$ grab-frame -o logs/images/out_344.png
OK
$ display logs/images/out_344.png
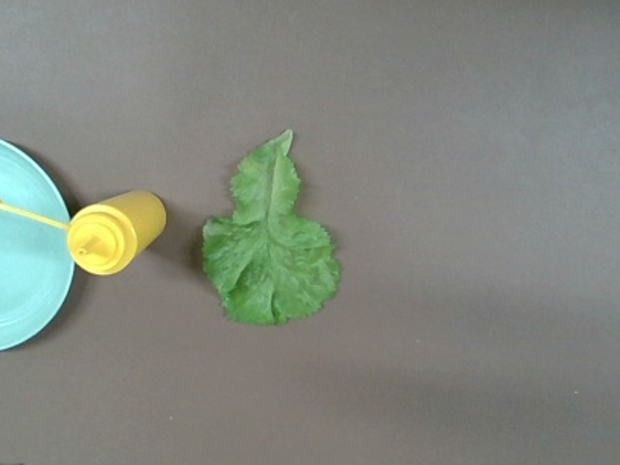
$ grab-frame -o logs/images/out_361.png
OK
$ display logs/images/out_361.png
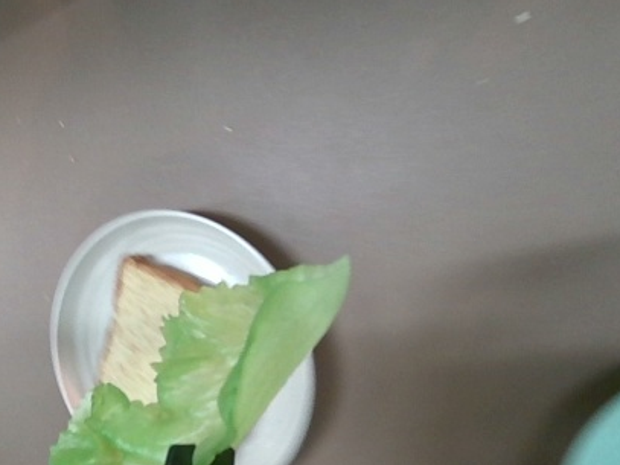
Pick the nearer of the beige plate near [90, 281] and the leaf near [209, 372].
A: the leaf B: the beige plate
A
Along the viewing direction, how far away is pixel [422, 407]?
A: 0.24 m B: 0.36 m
B
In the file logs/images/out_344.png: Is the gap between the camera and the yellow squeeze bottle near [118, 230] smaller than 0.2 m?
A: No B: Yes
A
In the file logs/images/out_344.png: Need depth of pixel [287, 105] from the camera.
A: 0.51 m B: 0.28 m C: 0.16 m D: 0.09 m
A
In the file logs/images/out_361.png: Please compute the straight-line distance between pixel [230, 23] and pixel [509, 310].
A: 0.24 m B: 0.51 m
A
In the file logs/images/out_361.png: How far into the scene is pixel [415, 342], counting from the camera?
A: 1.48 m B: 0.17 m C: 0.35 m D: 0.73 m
C
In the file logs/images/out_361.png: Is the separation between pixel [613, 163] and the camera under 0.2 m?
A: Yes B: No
B
